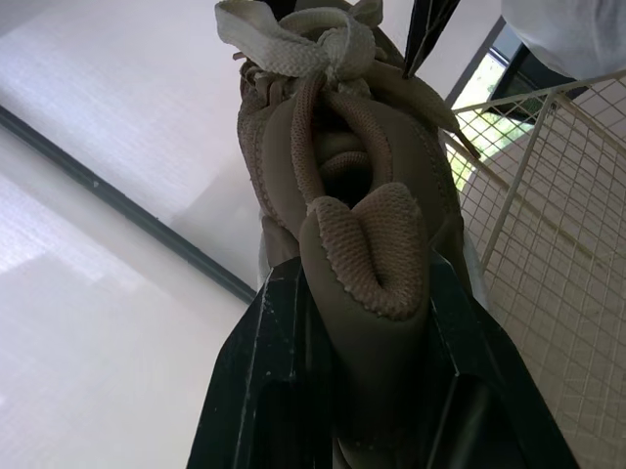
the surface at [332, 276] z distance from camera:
6 cm.
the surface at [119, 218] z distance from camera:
78 cm.
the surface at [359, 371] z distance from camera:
6 cm.
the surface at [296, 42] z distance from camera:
11 cm.
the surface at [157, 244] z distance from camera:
80 cm.
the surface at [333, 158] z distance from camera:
9 cm.
